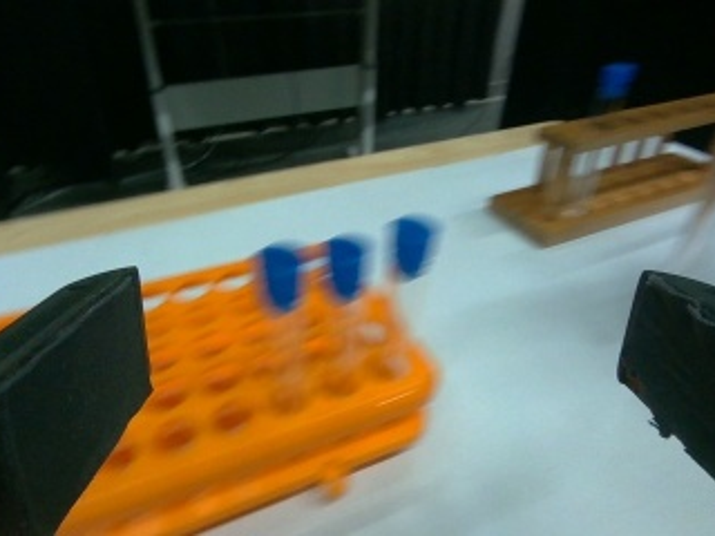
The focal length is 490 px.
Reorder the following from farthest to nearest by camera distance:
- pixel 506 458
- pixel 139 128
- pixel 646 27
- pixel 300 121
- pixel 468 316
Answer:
pixel 300 121, pixel 139 128, pixel 646 27, pixel 468 316, pixel 506 458

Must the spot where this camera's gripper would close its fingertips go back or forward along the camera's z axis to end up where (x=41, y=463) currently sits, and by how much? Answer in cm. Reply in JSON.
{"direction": "back", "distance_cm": 5.5}

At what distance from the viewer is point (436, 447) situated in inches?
9.24

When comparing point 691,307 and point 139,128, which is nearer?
point 691,307

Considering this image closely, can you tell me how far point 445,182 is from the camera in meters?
0.47

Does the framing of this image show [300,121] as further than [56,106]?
Yes

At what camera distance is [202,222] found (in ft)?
1.32

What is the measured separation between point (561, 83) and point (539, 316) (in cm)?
128.1

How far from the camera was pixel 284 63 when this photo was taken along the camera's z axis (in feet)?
6.38

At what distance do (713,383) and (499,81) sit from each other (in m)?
2.89

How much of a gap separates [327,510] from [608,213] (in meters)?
0.33

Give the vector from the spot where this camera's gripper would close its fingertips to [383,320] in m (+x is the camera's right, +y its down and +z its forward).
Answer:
(0.007, 0.017, 0.118)

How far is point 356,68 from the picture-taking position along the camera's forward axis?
1.80m

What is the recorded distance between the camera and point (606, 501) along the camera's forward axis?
8.50 inches

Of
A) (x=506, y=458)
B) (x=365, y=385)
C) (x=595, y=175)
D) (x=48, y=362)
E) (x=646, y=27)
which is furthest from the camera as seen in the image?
(x=646, y=27)

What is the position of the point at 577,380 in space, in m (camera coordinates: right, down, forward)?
(0.122, 0.063, 0.273)

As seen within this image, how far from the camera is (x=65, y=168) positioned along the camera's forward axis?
162.3 cm

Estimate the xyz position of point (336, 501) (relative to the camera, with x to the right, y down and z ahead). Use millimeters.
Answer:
(-9, 102, 211)

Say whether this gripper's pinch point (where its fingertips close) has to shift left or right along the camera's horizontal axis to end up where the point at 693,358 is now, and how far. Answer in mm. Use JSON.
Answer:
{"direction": "right", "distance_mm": 45}

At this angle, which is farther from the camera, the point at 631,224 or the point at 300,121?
the point at 300,121

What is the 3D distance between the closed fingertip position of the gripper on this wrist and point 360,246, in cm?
5.4

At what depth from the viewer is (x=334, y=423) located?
19.1 cm

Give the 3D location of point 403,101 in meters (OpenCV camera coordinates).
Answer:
(0.230, -0.842, 2.466)

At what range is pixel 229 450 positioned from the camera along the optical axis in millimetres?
175

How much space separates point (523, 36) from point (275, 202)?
131.1cm

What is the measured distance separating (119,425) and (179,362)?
13.9 cm

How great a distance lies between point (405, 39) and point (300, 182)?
6.736 feet
